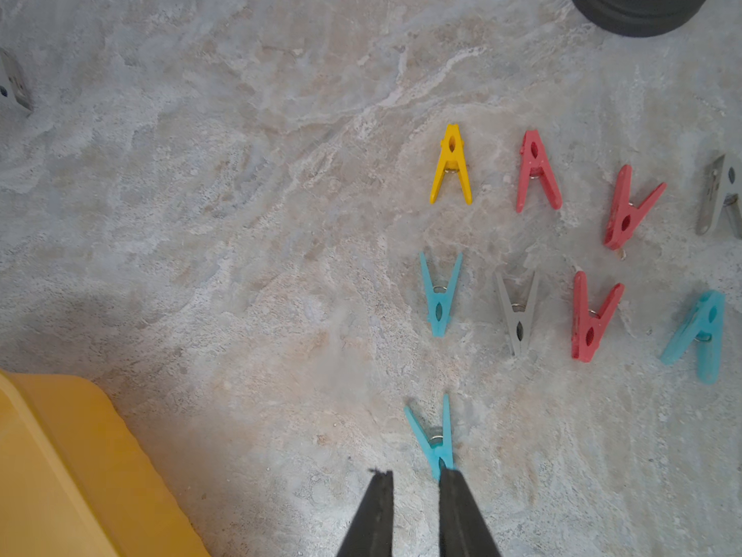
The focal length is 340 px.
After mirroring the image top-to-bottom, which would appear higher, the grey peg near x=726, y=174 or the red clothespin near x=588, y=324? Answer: The red clothespin.
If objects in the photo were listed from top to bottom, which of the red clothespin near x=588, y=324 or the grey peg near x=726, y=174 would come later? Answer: The red clothespin.
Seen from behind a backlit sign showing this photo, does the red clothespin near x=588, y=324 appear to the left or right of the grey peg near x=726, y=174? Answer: Right.
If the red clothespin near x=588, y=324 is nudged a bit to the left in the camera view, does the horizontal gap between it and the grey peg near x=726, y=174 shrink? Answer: No.
